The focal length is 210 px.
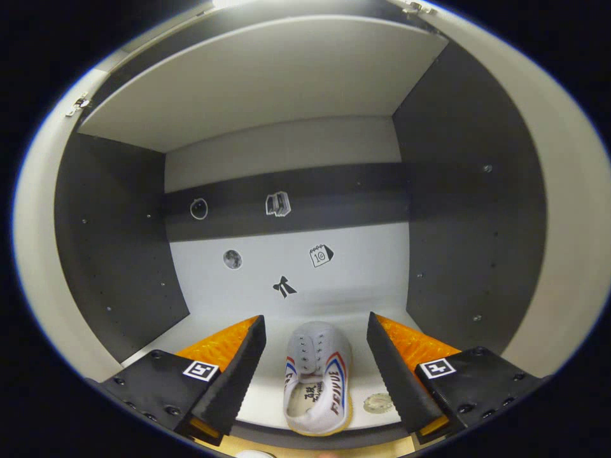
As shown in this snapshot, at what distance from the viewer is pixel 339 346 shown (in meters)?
0.231

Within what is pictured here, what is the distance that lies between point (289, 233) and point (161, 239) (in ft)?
0.915

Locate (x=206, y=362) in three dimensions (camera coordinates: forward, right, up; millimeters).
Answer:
(72, -52, -76)

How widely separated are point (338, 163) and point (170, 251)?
0.400 meters

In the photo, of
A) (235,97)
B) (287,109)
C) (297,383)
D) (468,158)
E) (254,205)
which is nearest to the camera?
(468,158)

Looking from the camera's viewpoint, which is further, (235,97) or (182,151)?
(182,151)

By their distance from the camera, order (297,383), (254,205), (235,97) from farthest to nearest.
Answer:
(254,205), (235,97), (297,383)

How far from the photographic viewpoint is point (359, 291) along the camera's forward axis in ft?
1.133

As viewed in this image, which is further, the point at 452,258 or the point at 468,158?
the point at 452,258

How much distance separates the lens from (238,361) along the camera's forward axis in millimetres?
78

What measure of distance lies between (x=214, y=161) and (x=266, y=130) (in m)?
0.118

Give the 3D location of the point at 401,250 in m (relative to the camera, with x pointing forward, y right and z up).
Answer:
(0.331, 0.172, -0.043)

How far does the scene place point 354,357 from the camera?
9.40 inches

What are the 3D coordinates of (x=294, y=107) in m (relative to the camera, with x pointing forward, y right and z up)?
(0.268, -0.021, 0.220)

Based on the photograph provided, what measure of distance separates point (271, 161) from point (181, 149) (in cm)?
21.8

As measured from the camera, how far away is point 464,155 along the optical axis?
0.141 meters

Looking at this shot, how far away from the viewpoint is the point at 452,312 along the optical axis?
0.588 feet

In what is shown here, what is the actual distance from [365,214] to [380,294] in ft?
0.570

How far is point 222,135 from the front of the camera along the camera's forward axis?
1.094ft

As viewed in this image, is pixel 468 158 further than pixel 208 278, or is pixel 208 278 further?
pixel 208 278

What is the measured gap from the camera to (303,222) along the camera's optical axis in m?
0.338

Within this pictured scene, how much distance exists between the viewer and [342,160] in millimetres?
320

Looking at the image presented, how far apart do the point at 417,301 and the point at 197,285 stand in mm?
435
